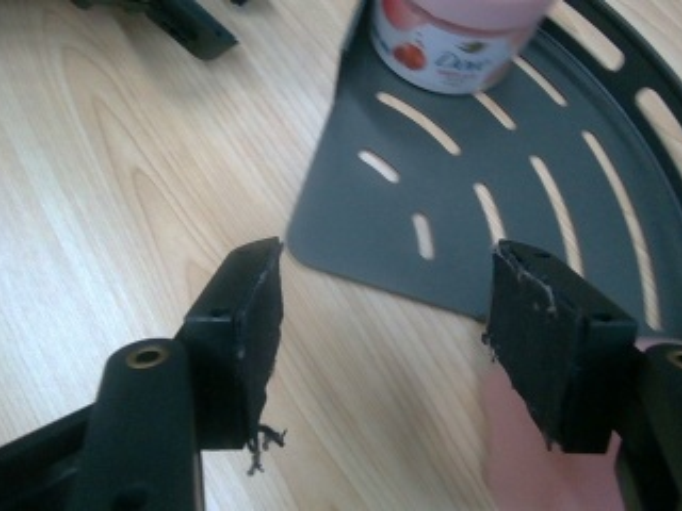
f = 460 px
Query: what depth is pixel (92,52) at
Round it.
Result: Maybe 0.25 m.
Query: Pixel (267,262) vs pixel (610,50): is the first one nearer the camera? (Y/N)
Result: Y
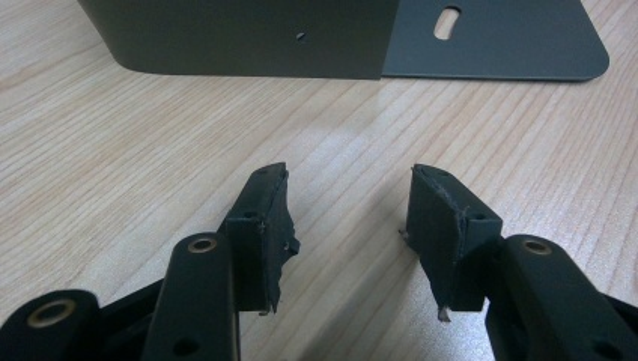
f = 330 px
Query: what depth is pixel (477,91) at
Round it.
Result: Maybe 0.14 m.
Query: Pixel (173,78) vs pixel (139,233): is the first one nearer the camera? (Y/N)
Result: N
